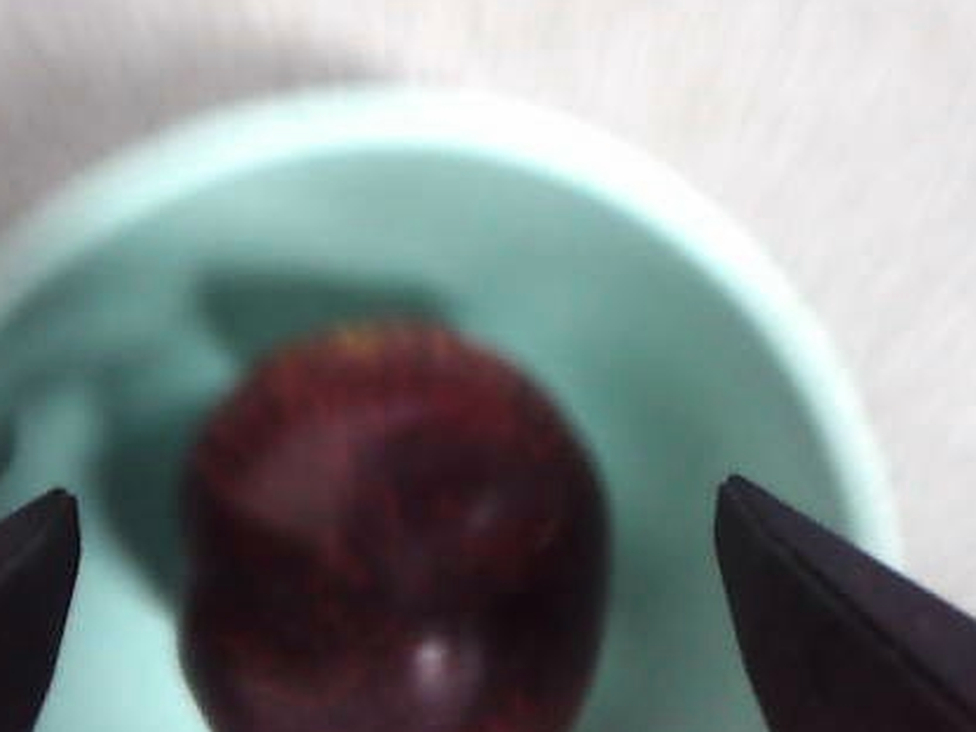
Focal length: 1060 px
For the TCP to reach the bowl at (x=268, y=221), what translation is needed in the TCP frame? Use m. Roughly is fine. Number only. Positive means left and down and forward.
[0.02, -0.02, 0.04]
